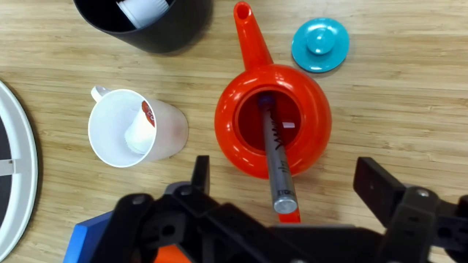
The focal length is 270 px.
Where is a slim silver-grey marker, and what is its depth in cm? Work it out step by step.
Pixel: (276, 150)
Endpoints: (267, 161), (286, 158)
Size in pixels = sqrt((286 - 267)^2 + (161 - 158)^2) = 19 px
True size: about 1.3 cm
Depth = focal length * true size / size in pixels = 270 * 1.3 / 19 = 18.5 cm
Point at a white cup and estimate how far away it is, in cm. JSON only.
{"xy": [141, 135], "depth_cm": 27.6}
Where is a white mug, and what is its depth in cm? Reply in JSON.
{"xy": [168, 132], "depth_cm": 26.4}
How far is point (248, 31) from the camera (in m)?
0.214
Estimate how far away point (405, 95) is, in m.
0.265
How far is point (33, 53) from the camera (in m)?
0.378
